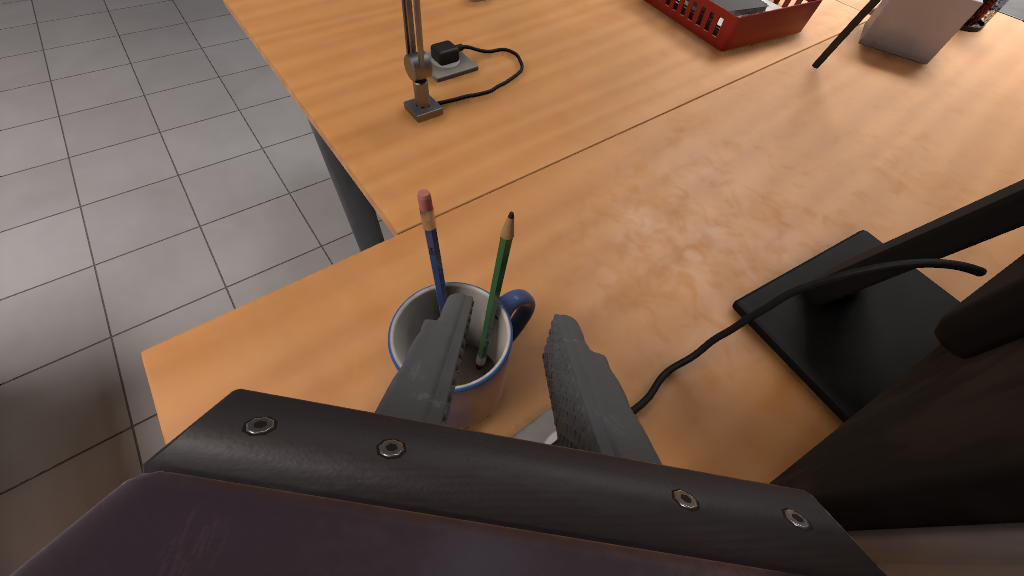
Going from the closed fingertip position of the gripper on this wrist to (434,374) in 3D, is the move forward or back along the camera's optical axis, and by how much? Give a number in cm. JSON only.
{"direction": "back", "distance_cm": 7.7}

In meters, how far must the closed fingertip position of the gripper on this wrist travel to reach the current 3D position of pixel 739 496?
0.12

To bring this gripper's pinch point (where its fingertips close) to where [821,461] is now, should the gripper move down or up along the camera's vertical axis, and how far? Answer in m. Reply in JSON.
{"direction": "down", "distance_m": 0.072}

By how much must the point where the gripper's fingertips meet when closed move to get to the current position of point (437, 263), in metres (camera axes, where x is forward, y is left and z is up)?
(0.059, 0.045, 0.034)

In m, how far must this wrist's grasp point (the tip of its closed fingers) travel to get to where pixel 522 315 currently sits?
0.14

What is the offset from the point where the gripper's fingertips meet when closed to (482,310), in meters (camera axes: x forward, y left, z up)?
(0.107, 0.020, 0.002)

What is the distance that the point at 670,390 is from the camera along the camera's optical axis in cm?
34.4

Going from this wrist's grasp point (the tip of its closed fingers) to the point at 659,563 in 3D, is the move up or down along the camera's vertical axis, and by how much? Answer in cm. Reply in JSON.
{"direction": "down", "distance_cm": 1.9}

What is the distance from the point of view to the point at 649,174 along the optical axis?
50.2 cm

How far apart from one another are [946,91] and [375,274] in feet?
3.21

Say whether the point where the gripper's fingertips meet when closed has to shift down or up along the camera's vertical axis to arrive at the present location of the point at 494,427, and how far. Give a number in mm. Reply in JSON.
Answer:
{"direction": "down", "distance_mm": 93}

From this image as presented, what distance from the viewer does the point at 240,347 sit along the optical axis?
33.9cm

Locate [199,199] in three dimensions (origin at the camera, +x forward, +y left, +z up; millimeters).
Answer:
(1410, 1114, 316)

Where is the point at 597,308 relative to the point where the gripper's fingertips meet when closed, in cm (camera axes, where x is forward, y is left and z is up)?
(20.1, -8.5, -0.1)

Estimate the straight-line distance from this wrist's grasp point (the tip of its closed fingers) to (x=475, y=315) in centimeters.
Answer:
12.1

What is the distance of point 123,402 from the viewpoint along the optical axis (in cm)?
101.6

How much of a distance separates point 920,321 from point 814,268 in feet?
0.34

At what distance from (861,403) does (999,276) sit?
14.8cm

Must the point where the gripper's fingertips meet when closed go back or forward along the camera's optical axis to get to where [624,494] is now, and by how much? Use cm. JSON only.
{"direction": "back", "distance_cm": 11.9}

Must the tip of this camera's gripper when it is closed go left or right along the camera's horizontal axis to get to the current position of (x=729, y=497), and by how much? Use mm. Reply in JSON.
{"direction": "right", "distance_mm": 40}
